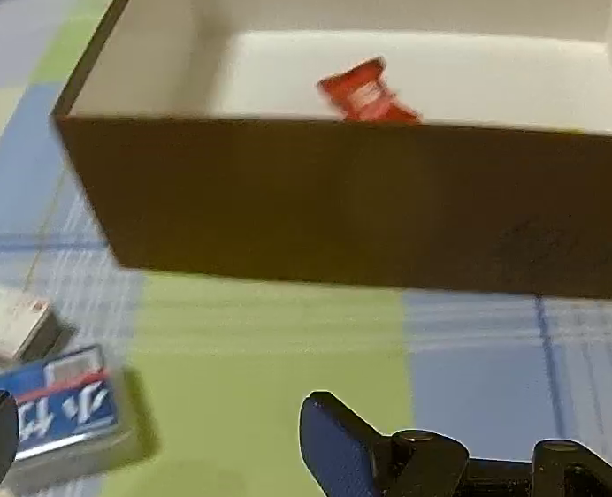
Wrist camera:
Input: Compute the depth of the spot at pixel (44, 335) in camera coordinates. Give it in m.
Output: 0.336
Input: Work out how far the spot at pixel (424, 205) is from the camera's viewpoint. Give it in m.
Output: 0.304
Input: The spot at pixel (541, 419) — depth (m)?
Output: 0.307
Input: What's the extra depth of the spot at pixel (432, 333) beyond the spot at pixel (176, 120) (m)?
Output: 0.063
